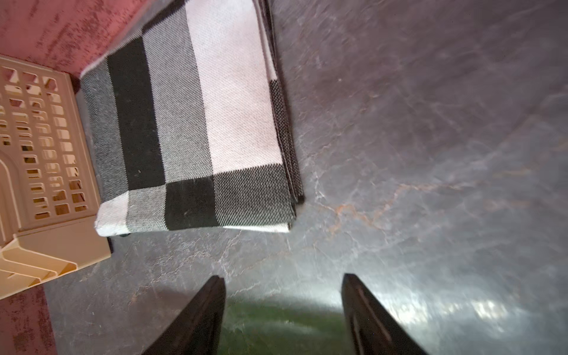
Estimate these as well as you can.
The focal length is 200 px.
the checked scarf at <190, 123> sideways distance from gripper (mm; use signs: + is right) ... -102
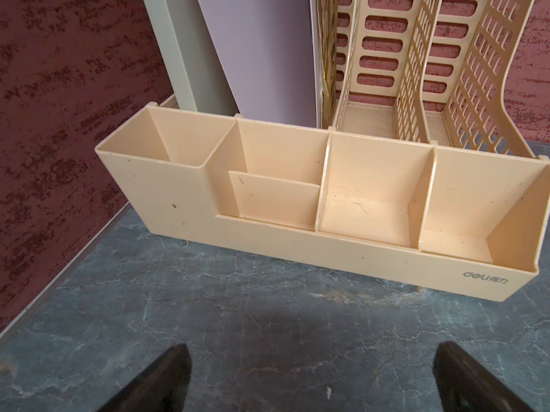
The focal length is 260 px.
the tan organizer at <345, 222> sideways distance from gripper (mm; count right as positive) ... +29
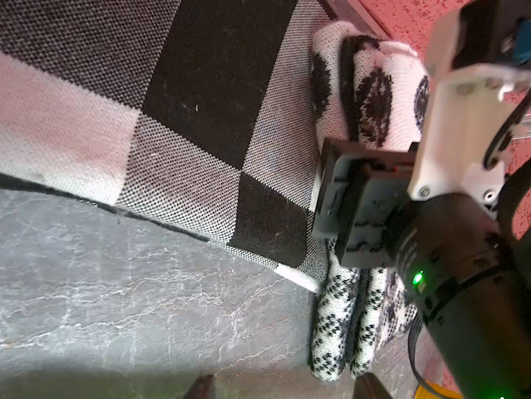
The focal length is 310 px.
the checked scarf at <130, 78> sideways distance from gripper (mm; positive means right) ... -87
